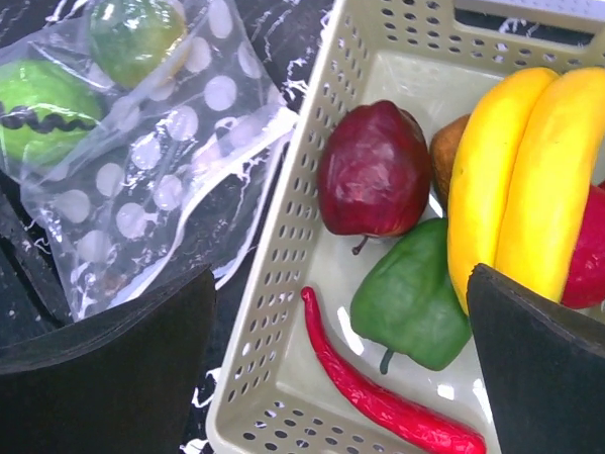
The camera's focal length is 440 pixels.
The dark red fruit at pixel (373,176) has a width of 7.1 cm.
distance from the dark red fruit at pixel (373,176) to the basket at pixel (403,54) is roughly 12.4 cm
The dark red fruit at pixel (373,176) has a depth from the camera of 24.9 cm.
The estimated depth of the red chili at pixel (429,431) from the camera is 27.4 cm.
